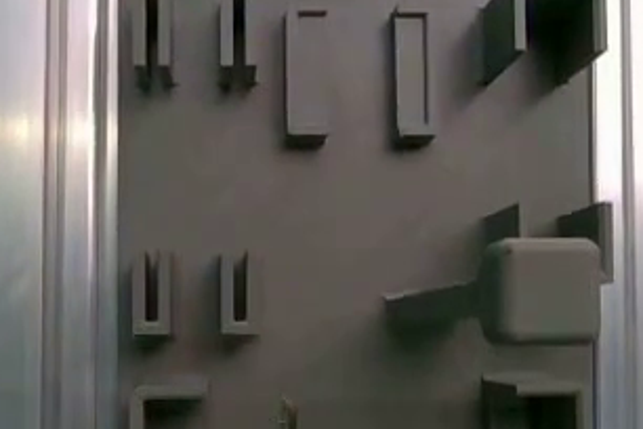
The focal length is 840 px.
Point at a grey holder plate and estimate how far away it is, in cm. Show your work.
Position in the image: (341, 146)
Opposite edges: (120, 225), (610, 220)
Span in the image = sqrt((610 - 120)^2 + (225 - 220)^2) = 490 px
Actual span ≈ 19.9 cm
Distance = focal length * actual span / span in the image = 840 * 19.9 / 490 = 34.1 cm
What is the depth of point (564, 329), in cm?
22.4
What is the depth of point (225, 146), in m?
0.361
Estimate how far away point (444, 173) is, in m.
0.363
